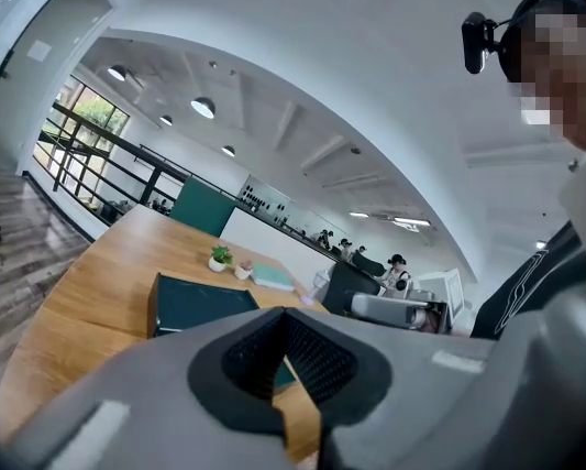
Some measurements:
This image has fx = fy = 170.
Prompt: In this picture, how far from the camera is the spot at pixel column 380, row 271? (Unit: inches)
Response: About 54.9 in.

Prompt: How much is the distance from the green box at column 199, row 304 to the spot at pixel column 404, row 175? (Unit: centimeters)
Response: approx 202.0 cm

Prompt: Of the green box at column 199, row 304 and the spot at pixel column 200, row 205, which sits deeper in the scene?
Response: The spot at pixel column 200, row 205, by depth.

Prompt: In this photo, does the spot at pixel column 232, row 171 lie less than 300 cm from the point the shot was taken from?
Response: No

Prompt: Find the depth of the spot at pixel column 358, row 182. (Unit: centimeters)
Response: It's 441.6 cm away.

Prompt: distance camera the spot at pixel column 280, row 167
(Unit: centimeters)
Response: About 586.0 cm.

